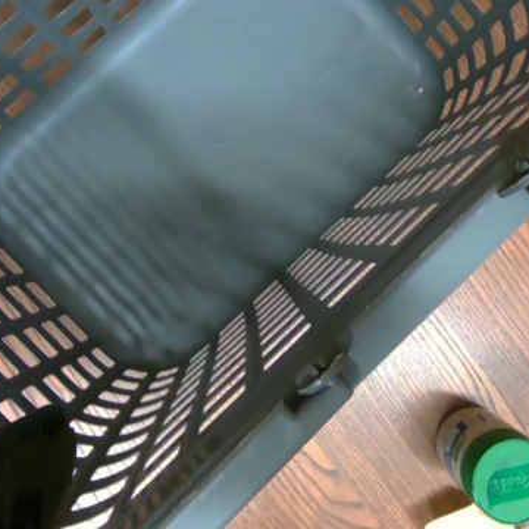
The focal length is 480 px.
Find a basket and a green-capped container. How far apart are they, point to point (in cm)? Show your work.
Basket: at (106, 152), depth ≈ 38.9 cm
Green-capped container: at (498, 463), depth ≈ 35.7 cm
Difference in the image plane ≈ 39.2 cm
Depth difference = 38.9 - 35.7 = 3.2 cm
Straight-line distance = sqrt(difference in the image plane^2 + depth difference^2) = sqrt(39.2^2 + 3.2^2) = 39.3 cm
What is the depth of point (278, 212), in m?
0.401
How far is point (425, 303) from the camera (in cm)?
13.5
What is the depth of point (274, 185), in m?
0.401
